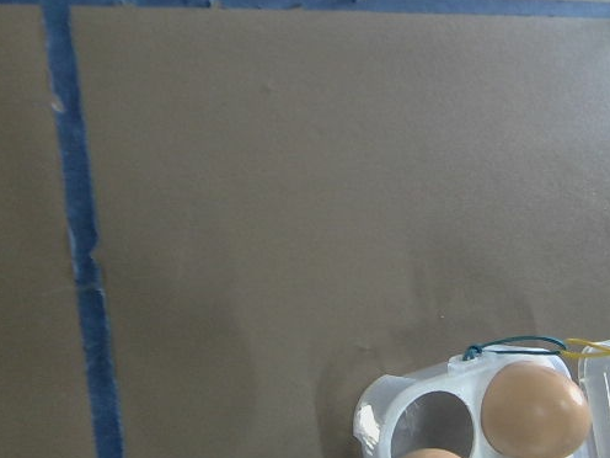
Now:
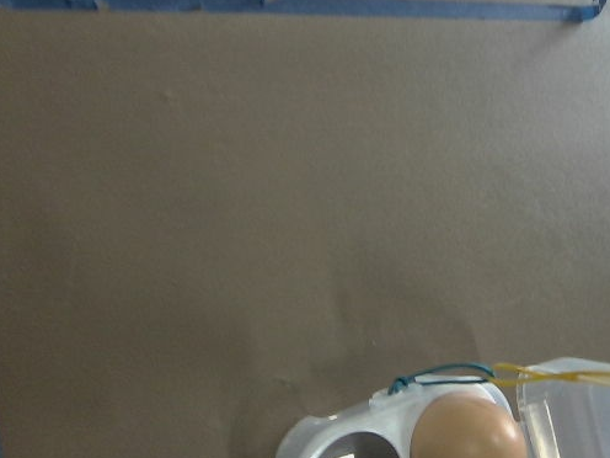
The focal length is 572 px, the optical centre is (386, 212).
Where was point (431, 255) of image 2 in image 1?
[496, 237]
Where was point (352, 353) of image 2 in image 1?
[426, 324]
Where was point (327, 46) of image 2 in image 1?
[411, 41]
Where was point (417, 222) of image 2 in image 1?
[485, 207]
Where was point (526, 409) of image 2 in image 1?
[586, 380]
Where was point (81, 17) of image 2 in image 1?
[201, 14]
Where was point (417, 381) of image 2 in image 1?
[489, 349]
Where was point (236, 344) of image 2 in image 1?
[329, 311]
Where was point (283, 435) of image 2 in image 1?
[367, 392]
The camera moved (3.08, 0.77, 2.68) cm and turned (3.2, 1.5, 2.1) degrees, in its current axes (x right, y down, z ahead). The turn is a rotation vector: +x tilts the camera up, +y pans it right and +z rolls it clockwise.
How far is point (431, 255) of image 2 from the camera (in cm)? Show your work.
In image 1: (496, 237)
Lens distortion: small
Without the rotation = (496, 237) rotated by (-3.2, -1.5, -2.1) degrees = (482, 265)
Disparity in x = 482 − 431 = 51 px
Pixels from centre = 482 − 386 = 96 px
Depth = (focal length × move right − pixels from centre × move ahead) ÷ disparity = (572 × 3.08 − 96 × 2.68) ÷ 51 = (1761.76 − 257.28) ÷ 51 = 1504.48 ÷ 51 = 29.5 cm
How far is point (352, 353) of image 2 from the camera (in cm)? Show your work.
In image 1: (426, 324)
Lens distortion: small
Without the rotation = (426, 324) rotated by (-3.2, -1.5, -2.1) degrees = (416, 356)
Disparity in x = 416 − 352 = 64 px
Pixels from centre = 416 − 386 = 30 px
Depth = (focal length × move right − pixels from centre × move ahead) ÷ disparity = (572 × 3.08 − 30 × 2.68) ÷ 64 = (1761.76 − 80.4) ÷ 64 = 1681.36 ÷ 64 = 26.3 cm
